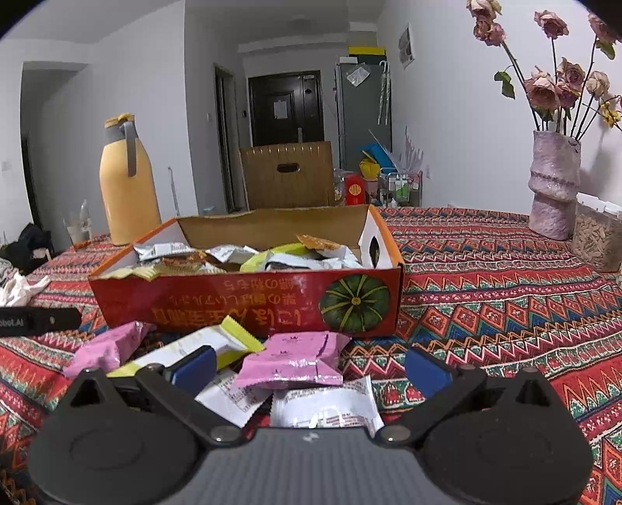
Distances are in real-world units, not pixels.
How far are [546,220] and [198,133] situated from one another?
303.0 centimetres

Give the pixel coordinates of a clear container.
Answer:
(594, 240)

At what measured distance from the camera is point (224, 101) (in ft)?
10.73

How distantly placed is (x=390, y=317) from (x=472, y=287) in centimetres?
15.7

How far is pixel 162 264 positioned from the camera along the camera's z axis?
0.825ft

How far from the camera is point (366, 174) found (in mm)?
2531

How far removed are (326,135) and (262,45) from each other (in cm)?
187.8

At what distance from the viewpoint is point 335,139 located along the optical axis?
4307mm

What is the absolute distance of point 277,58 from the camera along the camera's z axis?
3.60m

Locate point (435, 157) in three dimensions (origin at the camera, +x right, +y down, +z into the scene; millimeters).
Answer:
(756, -755, 1549)

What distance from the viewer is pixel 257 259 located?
0.31 metres

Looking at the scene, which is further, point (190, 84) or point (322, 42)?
point (322, 42)

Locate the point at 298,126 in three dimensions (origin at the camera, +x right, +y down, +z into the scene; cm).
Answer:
(-22.9, -251.0, 422.9)

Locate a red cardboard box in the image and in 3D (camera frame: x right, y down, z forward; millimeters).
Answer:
(217, 299), at (-82, 16, 240)

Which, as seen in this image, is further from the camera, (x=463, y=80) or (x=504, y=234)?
(x=463, y=80)

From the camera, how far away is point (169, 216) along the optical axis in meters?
2.72

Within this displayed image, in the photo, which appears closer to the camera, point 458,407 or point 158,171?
point 458,407

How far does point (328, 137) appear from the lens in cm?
430.0

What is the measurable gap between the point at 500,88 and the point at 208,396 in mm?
1227
